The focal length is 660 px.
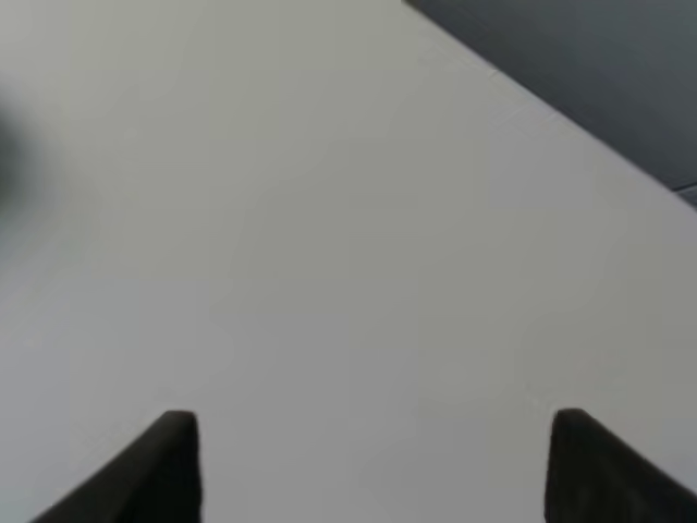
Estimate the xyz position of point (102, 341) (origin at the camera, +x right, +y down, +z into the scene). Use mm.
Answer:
(-122, 39, 329)

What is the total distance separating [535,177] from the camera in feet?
1.222

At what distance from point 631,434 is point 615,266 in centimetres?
9.7

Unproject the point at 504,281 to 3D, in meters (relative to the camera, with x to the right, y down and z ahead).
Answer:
(0.085, 0.011, 0.369)

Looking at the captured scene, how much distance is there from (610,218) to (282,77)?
20.0 cm

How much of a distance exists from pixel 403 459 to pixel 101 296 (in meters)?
0.179

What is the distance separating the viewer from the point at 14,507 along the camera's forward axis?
1.062 ft

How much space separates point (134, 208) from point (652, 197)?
28.7 centimetres

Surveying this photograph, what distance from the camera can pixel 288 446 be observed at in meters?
0.348

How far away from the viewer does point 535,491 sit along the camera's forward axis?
376 millimetres

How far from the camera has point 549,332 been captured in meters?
0.375

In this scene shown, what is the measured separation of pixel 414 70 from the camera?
35.6 centimetres

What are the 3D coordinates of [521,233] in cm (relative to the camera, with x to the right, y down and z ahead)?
(9.5, -1.6, 37.0)

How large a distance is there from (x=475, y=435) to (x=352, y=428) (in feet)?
0.228

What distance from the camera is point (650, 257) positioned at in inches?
15.23

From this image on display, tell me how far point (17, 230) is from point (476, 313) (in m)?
0.237

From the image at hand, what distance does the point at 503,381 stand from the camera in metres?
0.370

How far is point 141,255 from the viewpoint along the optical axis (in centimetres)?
33.2
